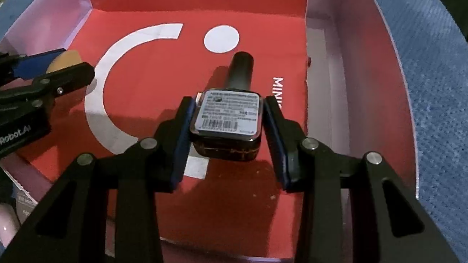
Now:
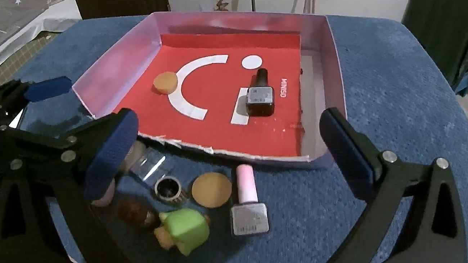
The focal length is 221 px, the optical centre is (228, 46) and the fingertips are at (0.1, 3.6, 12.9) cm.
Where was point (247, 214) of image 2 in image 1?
out of view
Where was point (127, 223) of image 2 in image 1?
out of view
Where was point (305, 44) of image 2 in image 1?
[314, 8]
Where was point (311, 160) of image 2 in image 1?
out of view
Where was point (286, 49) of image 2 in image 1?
[283, 16]
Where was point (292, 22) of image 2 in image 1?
out of view
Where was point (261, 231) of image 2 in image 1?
out of view
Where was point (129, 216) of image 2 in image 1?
out of view
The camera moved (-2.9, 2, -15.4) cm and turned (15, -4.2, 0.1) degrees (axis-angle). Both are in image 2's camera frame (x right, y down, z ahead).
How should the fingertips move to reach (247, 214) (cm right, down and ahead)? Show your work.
Match in image 1: out of view, so can't triangulate
Depth by eye ≈ 14.8 cm
Right of the camera ≈ 1.7 cm
Down from the camera ≈ 14.3 cm
From the fingertips = (right, down, depth) - fingertips = (1.7, 14.3, 14.8) - (0.1, 3.6, 12.9) = (1.6, 10.7, 1.9) cm
If I closed now, would that point be between the fingertips? no
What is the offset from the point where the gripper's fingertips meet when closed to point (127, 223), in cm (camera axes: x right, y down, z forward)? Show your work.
Match in image 1: out of view, so can't triangulate
Depth by eye ≈ 13.6 cm
Right of the camera ≈ -9.1 cm
Down from the camera ≈ 16.0 cm
From the fingertips = (right, down, depth) - fingertips = (-9.1, 16.0, 13.6) - (0.1, 3.6, 12.9) = (-9.2, 12.4, 0.7) cm
If I closed now, would that point be between the fingertips? no
